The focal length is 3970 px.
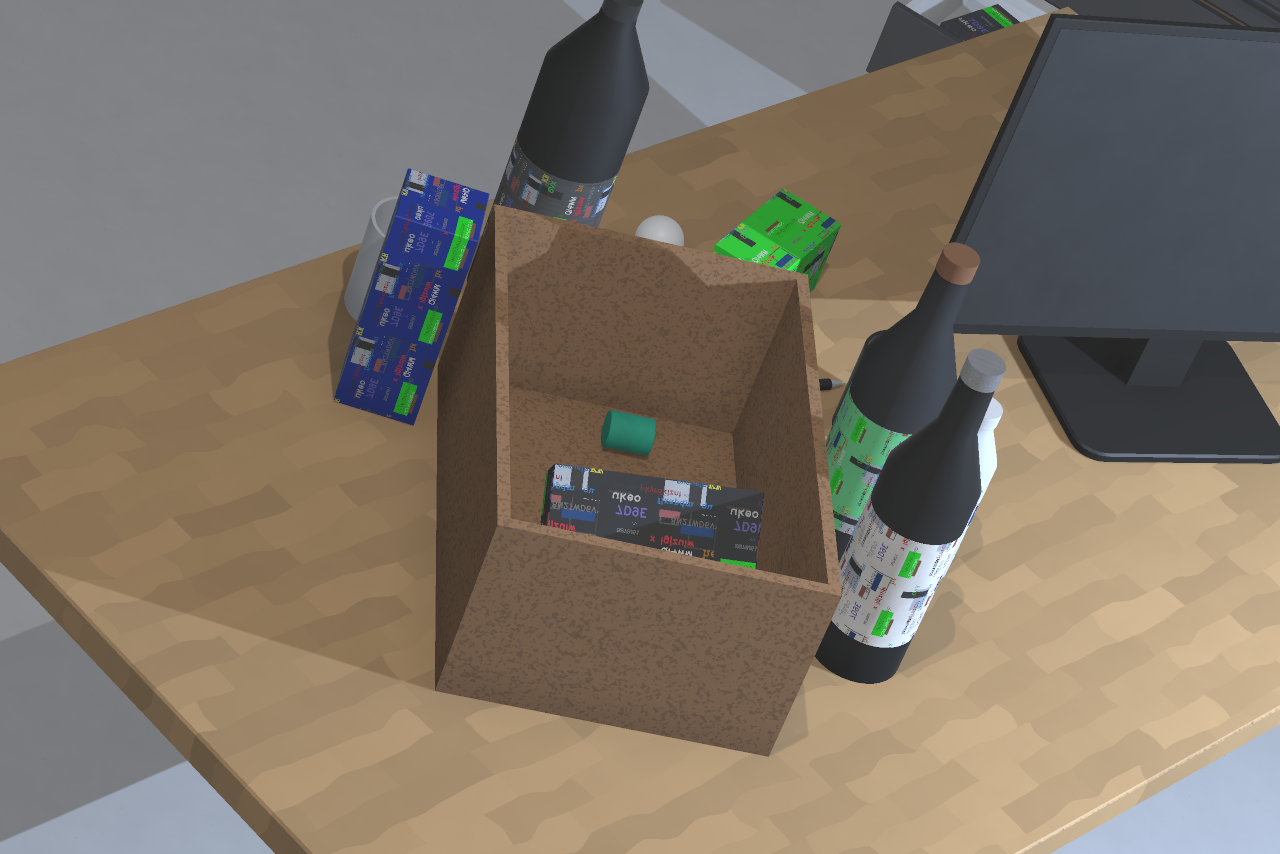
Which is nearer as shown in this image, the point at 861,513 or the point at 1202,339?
the point at 861,513

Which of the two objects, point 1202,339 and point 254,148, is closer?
point 1202,339

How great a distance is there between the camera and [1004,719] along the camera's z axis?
122.23 inches

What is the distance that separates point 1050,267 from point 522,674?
26.30 inches

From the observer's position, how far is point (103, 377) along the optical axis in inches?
121.61

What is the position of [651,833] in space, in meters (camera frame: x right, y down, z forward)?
(0.008, 0.296, 2.890)

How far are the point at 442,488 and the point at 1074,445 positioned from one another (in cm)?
61.4

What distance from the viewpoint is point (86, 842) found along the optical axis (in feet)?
12.092

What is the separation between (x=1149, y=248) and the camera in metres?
3.350

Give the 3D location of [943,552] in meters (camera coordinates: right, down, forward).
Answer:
(0.230, 0.095, 3.008)

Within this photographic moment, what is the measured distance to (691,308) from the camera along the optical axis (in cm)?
318.3

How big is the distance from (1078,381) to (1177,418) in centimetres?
9.2

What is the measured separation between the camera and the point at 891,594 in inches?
119.15

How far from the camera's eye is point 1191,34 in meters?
3.191

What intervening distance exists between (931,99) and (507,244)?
0.743 m

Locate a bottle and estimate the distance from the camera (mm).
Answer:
[896,389], 3066 mm

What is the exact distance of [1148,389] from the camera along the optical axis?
3.483 metres

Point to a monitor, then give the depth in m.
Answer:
(1137,234), 3.333 m

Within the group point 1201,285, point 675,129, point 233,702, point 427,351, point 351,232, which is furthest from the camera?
point 675,129
